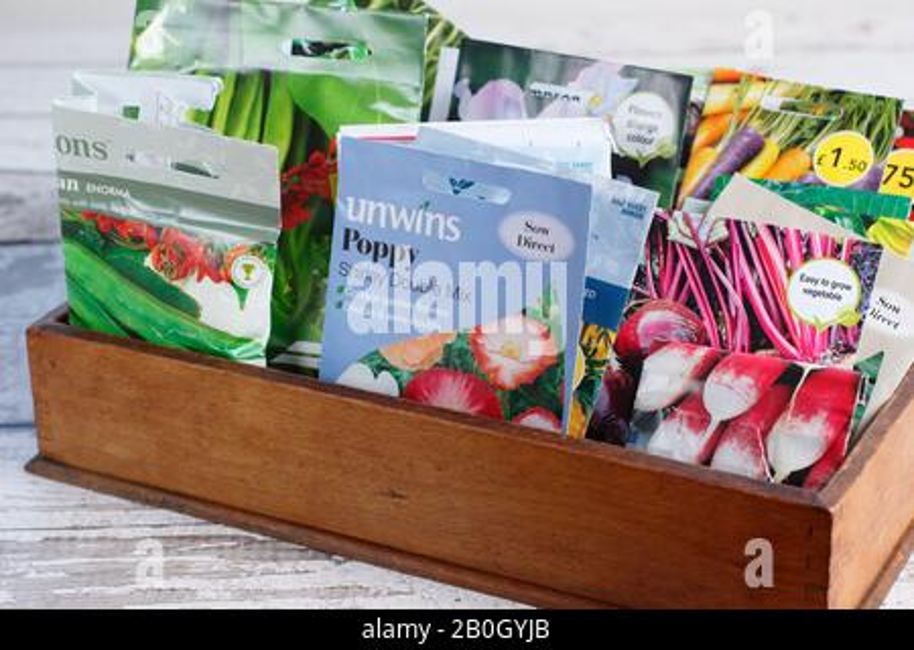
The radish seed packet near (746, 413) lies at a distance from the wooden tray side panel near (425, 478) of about 0.15m.
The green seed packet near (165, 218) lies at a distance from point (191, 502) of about 0.14m.
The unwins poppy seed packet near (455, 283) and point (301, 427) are 0.10m apart.
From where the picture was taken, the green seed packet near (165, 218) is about 1.25m away.
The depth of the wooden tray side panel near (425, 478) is 1.21m.
